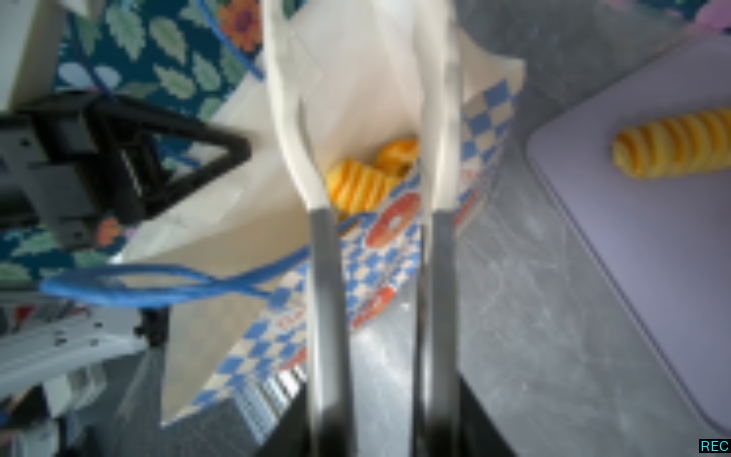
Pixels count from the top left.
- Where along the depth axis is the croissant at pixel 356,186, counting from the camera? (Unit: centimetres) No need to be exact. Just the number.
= 28
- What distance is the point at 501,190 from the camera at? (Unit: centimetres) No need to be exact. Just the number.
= 38
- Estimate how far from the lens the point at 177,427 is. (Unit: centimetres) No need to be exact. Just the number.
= 47
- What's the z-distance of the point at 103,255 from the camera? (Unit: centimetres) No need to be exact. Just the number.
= 57
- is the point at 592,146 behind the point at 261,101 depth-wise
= yes
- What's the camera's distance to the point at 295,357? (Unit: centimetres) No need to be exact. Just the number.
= 20
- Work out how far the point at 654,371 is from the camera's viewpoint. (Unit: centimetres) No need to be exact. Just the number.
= 30
